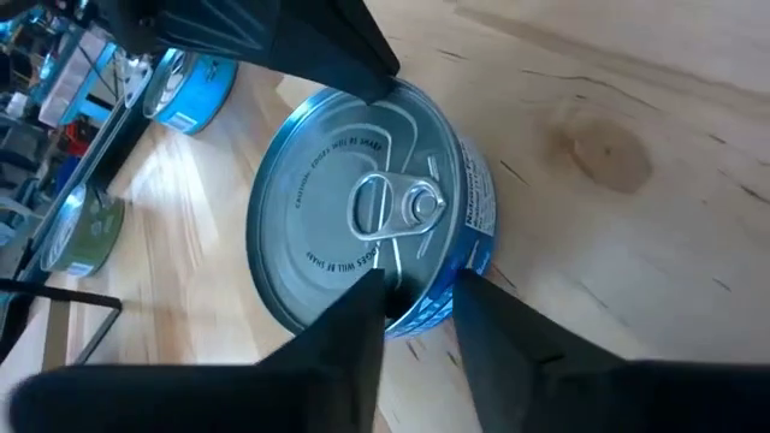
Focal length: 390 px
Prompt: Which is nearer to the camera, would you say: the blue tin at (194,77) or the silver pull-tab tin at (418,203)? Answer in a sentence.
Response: Of the blue tin at (194,77) and the silver pull-tab tin at (418,203), nearest the camera position is the silver pull-tab tin.

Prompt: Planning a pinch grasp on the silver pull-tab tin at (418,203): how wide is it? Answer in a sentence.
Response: Edge to edge, the silver pull-tab tin at (418,203) spans 0.018 meters.

